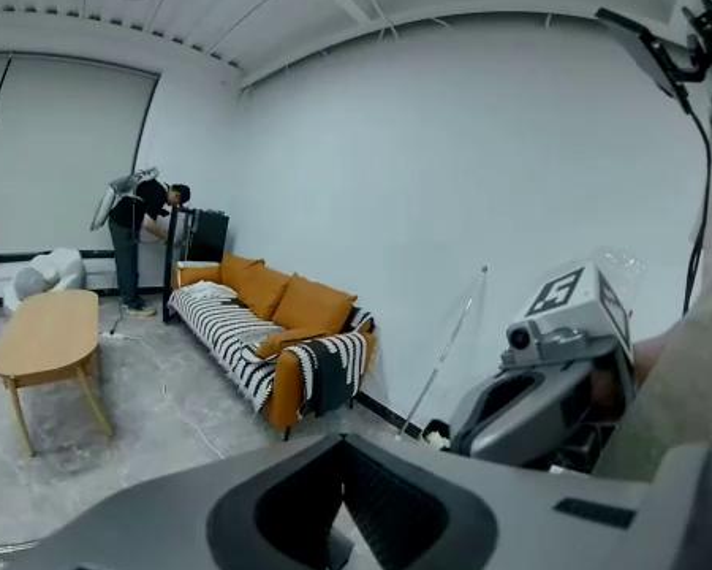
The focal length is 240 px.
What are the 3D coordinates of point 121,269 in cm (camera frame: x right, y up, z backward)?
(-213.1, 21.9, -164.9)

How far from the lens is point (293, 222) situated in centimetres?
192.7

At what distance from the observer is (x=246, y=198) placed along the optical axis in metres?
2.374

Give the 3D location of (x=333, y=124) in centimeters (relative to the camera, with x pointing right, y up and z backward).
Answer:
(-15.7, 124.1, -170.9)

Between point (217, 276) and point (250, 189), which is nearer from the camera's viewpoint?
point (217, 276)

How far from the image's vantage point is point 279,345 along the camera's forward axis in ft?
3.246

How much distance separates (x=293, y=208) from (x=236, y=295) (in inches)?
33.54

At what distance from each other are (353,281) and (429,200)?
2.215ft

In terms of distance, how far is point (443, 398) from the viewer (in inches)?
48.27

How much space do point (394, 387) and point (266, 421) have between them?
0.796 meters

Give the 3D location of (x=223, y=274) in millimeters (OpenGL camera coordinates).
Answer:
(-1159, 116, -1952)

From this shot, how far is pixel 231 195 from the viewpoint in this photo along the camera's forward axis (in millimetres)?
2561

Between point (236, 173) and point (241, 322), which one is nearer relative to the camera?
point (241, 322)

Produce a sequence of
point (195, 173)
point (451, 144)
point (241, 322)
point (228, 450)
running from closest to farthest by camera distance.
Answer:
point (228, 450) < point (451, 144) < point (241, 322) < point (195, 173)

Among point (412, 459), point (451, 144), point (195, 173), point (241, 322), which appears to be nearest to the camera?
point (412, 459)

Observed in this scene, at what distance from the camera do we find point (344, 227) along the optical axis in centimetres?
163.5

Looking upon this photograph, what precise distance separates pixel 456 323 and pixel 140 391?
1817 mm

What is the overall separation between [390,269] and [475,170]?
719 millimetres

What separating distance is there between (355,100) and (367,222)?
38.34 inches

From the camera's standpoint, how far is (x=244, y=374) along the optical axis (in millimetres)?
1022

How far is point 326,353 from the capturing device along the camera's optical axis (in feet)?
3.329

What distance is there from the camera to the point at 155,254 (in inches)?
89.58

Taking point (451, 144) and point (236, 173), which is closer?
point (451, 144)
